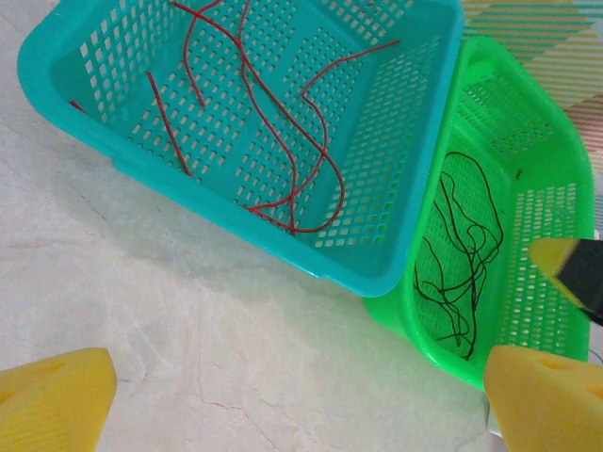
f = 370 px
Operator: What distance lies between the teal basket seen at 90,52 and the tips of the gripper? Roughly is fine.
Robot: about 22 cm
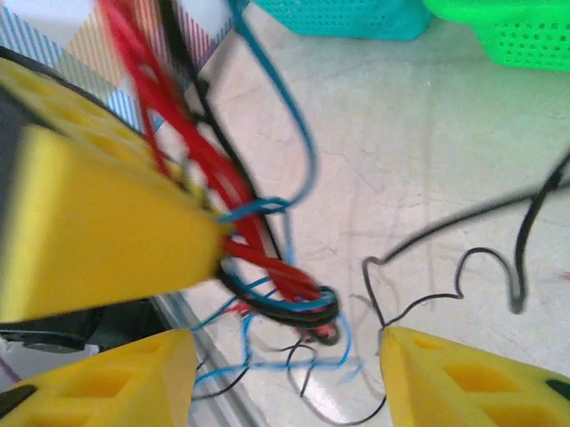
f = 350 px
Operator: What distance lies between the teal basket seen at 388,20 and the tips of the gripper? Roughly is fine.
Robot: about 34 cm
